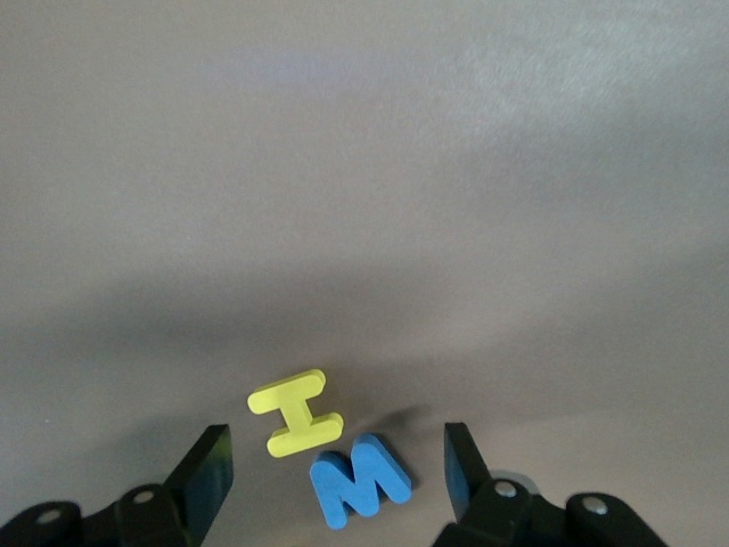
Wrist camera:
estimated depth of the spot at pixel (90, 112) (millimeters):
168
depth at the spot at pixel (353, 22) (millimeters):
158
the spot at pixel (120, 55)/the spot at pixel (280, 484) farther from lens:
spot at pixel (280, 484)
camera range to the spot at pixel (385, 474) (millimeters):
178
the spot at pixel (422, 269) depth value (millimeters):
171
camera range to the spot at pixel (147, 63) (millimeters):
164
